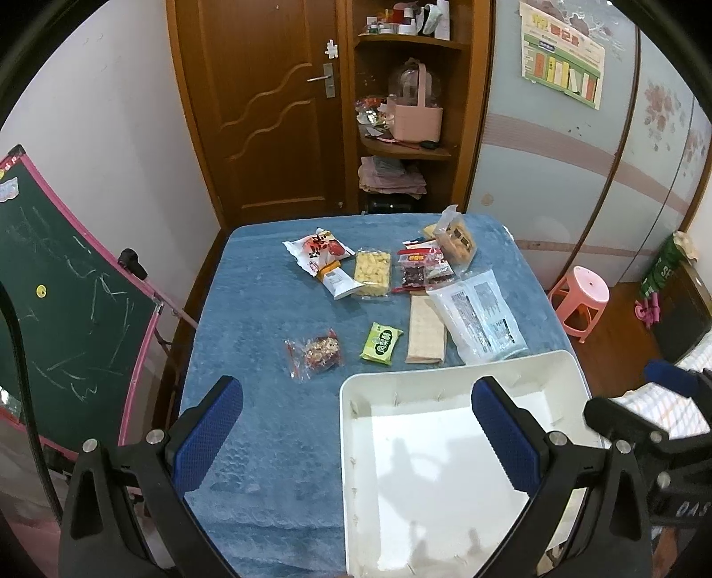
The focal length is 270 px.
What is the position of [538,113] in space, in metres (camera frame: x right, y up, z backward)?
(0.611, 0.620, -0.586)

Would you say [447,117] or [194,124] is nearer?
[447,117]

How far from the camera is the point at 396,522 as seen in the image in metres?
0.242

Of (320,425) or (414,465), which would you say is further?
(320,425)

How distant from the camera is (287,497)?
0.265 metres

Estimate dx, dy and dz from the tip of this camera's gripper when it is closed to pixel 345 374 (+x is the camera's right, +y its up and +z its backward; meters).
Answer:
(-0.011, -0.068, -0.245)

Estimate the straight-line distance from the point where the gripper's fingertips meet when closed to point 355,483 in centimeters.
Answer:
23.6

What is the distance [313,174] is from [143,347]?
4.103 feet

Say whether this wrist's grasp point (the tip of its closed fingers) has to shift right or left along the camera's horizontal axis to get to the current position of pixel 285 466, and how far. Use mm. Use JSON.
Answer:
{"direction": "left", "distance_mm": 86}

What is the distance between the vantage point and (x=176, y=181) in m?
1.070

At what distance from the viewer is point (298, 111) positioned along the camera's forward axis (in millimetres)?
1122

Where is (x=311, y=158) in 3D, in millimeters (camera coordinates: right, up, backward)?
(-233, 782, -1342)

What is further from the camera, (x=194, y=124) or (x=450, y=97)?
(x=194, y=124)

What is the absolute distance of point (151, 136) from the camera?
2.615 ft

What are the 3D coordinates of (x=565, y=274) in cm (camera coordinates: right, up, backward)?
(110.6, 14.0, -111.5)

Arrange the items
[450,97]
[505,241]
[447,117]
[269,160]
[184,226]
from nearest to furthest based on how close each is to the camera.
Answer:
[505,241] → [450,97] → [447,117] → [184,226] → [269,160]

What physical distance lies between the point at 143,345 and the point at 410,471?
2.247 ft

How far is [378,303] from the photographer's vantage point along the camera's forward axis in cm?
45.4

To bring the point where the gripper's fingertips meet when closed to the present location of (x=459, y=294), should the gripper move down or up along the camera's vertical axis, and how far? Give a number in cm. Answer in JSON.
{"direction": "up", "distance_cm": 4.5}

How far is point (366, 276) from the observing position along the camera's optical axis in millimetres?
455

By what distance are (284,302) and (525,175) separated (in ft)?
3.087

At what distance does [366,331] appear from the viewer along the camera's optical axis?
0.419 meters

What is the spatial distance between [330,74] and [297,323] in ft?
4.058

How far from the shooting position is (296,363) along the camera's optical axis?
38.7 centimetres

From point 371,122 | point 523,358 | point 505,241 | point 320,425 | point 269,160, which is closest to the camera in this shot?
point 523,358

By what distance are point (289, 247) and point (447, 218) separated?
29.4cm

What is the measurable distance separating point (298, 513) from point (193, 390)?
24.1cm
